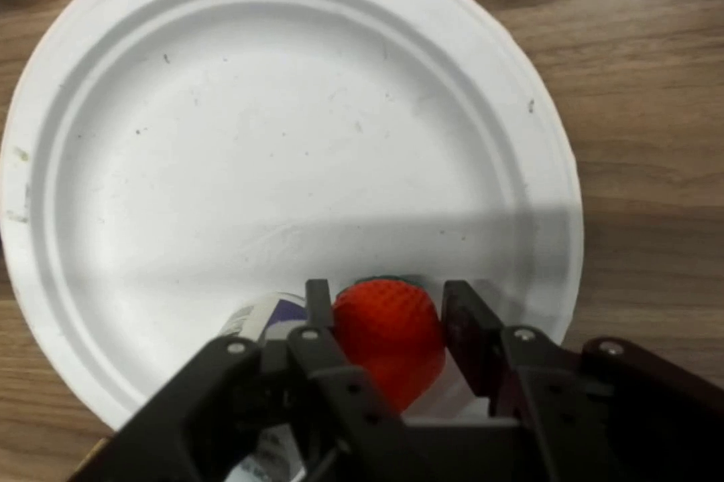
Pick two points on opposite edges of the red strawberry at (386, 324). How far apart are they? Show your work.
True size ≈ 4.1 cm
Edge pixels: (352, 285), (435, 380)
Apparent size = √((435 − 352)² + (380 − 285)²) = 126 px
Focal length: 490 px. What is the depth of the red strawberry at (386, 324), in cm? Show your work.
Depth = focal length × true size / apparent size = 490 × 4.1 / 126 = 15.9 cm
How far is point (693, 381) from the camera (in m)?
0.11
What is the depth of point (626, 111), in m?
0.16
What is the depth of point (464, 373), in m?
0.15
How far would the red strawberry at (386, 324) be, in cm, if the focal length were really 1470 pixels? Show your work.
Depth = focal length × true size / apparent size = 1470 × 4.1 / 126 = 47.8 cm
